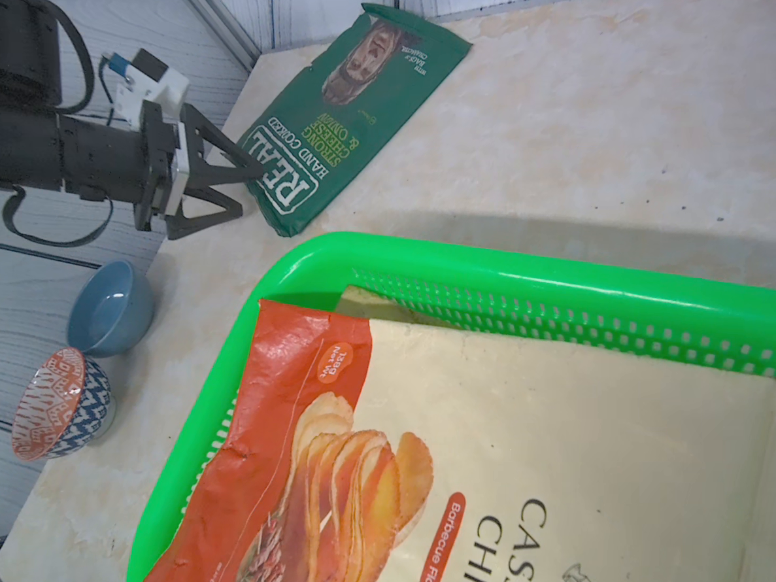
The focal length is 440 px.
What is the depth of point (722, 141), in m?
0.292
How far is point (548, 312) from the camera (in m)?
0.226
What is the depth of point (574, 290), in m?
0.207
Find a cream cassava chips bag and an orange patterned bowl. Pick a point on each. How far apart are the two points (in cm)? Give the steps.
Cream cassava chips bag: pixel (437, 470), depth ≈ 20.1 cm
Orange patterned bowl: pixel (61, 386), depth ≈ 48.9 cm
Offset across the image ≈ 40.9 cm
Depth offset = 48.9 - 20.1 = 28.8 cm
Total distance = √(offset across the image² + depth offset²) = √(40.9² + 28.8²) = 50.0 cm
